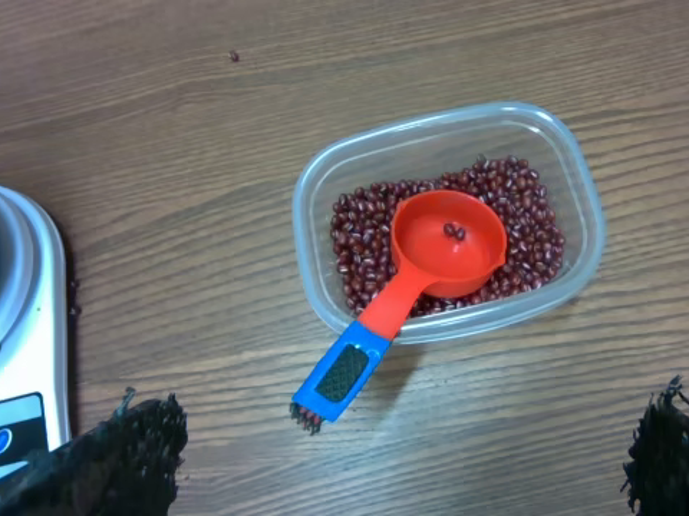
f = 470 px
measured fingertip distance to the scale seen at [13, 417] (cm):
32.2
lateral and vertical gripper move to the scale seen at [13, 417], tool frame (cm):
25.0 to the left, then 14.0 down
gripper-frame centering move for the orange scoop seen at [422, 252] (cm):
0.4 to the right, then 4.2 down
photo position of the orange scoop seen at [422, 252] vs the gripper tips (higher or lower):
higher
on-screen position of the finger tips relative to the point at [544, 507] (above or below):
above
